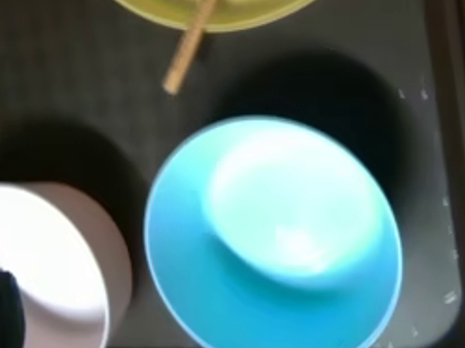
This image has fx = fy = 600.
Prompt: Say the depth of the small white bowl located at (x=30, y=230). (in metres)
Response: About 0.351 m

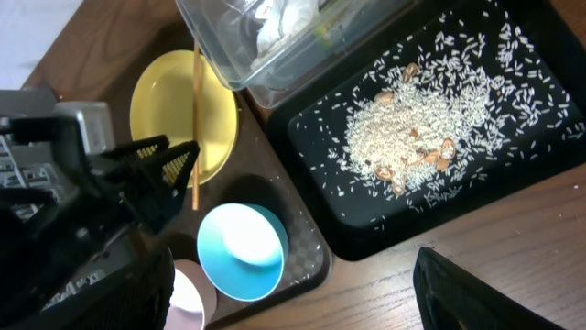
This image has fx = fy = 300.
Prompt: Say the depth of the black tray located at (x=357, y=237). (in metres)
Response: About 0.347 m

